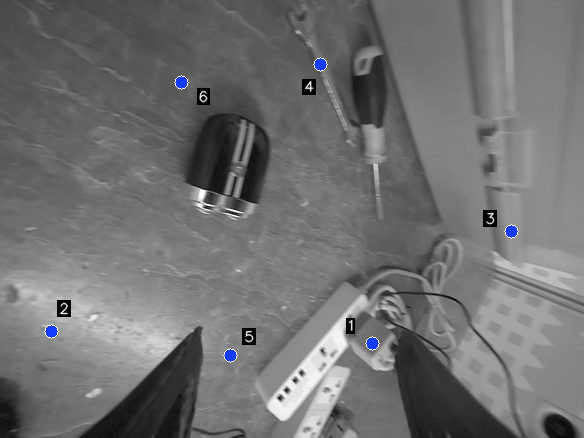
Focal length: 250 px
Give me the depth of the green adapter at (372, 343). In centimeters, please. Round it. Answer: 28 centimeters
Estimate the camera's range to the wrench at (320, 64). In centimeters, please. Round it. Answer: 22 centimeters
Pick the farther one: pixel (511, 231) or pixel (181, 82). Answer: pixel (511, 231)
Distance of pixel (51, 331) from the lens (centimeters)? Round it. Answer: 17 centimeters
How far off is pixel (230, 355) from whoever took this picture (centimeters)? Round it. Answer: 25 centimeters
